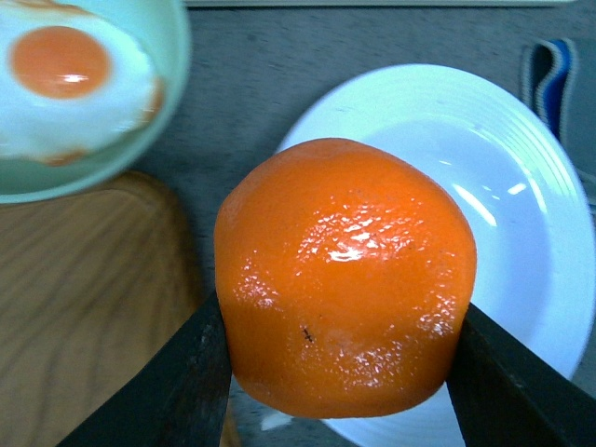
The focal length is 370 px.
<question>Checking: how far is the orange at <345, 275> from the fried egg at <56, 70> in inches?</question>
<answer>6.8 inches.</answer>
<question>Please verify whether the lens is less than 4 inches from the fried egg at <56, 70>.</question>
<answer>No.</answer>
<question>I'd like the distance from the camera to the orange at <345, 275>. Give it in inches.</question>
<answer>3.1 inches.</answer>
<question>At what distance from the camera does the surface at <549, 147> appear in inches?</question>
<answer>9.0 inches.</answer>
